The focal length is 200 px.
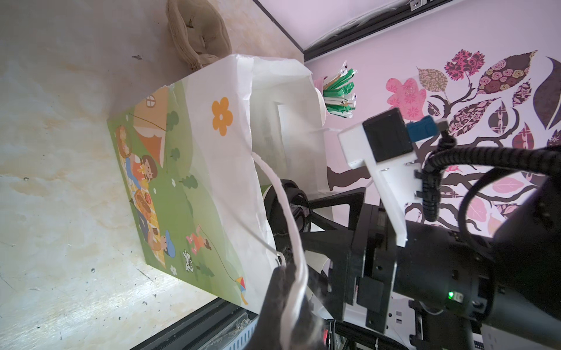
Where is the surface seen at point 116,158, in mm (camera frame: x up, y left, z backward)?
(10, 241, -281)

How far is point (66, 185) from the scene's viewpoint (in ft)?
0.787

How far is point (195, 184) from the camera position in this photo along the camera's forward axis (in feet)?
0.641

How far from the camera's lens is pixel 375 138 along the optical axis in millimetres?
137

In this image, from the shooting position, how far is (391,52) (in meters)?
0.684

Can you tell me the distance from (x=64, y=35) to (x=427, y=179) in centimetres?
42.8

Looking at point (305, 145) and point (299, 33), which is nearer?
point (305, 145)

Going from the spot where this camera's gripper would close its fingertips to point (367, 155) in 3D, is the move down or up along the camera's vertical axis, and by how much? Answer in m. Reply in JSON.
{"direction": "up", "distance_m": 0.059}

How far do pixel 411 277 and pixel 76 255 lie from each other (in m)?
0.366

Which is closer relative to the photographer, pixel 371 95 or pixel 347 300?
pixel 347 300

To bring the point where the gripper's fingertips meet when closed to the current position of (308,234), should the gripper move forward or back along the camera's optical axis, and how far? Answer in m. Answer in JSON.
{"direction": "forward", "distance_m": 0.069}

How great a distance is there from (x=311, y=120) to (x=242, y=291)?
196mm

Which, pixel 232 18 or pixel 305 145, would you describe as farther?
pixel 232 18

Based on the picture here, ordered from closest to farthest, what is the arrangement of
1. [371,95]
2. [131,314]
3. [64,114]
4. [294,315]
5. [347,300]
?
[294,315]
[347,300]
[64,114]
[131,314]
[371,95]

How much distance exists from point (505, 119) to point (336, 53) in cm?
56.4

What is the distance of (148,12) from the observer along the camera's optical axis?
32.8cm

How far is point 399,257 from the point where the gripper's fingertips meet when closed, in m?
0.102

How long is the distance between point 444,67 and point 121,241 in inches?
34.70

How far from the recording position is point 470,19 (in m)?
0.570

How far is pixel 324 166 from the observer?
258 millimetres

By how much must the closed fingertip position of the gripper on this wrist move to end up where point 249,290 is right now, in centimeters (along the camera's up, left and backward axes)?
(-6.0, 3.2, -9.3)

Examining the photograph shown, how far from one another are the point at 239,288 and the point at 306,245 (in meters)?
0.090

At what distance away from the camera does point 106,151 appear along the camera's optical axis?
27.3 cm

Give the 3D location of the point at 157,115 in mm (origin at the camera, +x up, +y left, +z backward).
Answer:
(52, 135, -210)

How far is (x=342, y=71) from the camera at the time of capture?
51.7 cm

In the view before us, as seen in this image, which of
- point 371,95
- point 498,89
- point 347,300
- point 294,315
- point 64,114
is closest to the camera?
point 294,315

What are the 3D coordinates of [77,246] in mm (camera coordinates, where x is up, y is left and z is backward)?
(-93, 258, -245)
